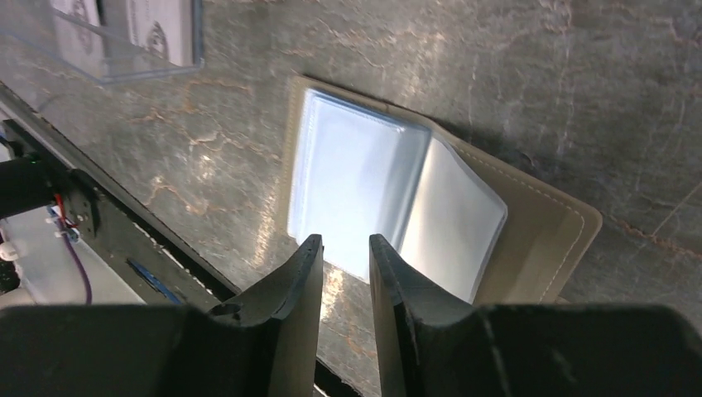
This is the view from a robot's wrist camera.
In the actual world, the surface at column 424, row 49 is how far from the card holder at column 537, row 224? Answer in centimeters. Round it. 9 centimeters.
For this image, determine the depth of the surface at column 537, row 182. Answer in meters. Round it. 0.14 meters.
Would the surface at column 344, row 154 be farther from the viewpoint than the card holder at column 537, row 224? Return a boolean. True
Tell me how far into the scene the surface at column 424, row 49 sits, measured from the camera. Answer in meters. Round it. 0.15 meters.
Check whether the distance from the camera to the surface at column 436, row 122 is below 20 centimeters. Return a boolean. True
